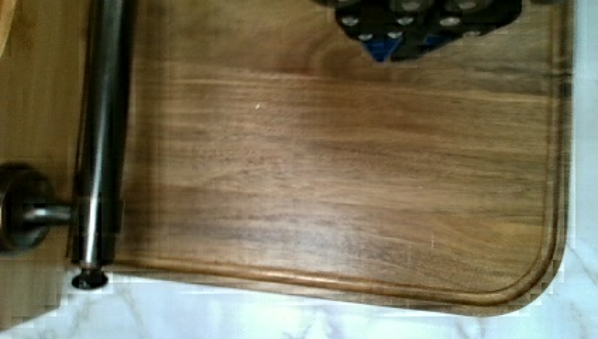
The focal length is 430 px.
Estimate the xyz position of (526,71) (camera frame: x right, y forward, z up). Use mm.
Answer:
(151, 299, 64)

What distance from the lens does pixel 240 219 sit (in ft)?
0.976

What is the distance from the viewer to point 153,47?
12.23 inches

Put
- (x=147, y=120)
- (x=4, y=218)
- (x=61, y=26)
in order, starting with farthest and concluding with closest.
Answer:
1. (x=147, y=120)
2. (x=61, y=26)
3. (x=4, y=218)

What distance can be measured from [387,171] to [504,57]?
0.113m

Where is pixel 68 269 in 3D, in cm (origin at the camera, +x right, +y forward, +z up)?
(-16.3, 30.0, -7.1)

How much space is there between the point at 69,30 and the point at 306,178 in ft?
0.598

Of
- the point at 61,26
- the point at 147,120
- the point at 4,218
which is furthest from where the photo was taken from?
the point at 147,120

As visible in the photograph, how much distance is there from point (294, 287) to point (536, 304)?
0.535ft

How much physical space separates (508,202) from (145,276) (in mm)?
249

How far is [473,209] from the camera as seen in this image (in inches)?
11.50

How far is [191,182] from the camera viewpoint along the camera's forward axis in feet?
0.989

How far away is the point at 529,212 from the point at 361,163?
0.116 m

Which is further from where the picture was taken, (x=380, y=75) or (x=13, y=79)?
(x=380, y=75)

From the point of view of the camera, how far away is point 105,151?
233mm

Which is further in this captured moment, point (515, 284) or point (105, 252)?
point (515, 284)

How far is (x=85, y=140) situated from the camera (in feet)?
0.770

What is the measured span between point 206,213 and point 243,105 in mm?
80

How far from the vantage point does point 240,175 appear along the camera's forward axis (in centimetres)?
30.0

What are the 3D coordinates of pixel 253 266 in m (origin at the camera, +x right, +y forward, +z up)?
(-0.035, 0.294, -0.068)

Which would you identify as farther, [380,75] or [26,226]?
[380,75]

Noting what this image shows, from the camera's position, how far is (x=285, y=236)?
29.5cm

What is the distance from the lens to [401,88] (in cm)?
30.2
